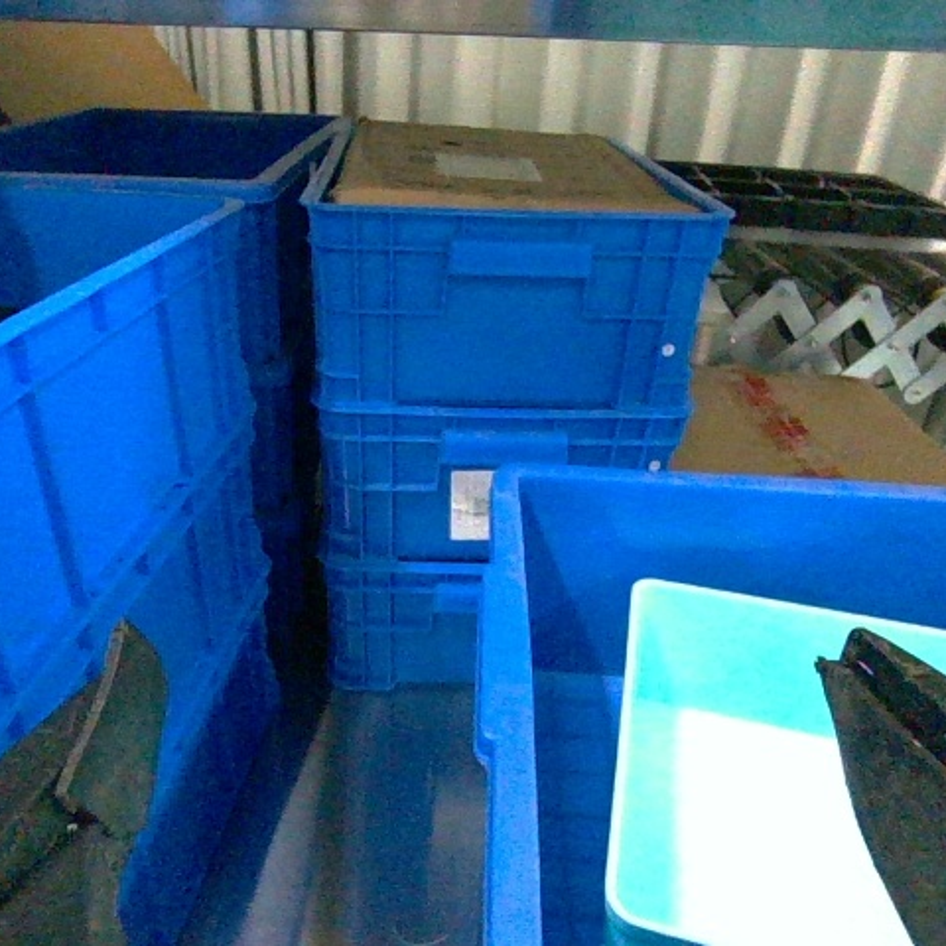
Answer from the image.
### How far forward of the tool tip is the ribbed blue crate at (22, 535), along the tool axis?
8.8 in

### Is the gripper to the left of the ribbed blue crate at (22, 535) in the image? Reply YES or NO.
NO

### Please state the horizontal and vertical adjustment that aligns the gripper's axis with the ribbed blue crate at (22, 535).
7.6 in left / 5.1 in down

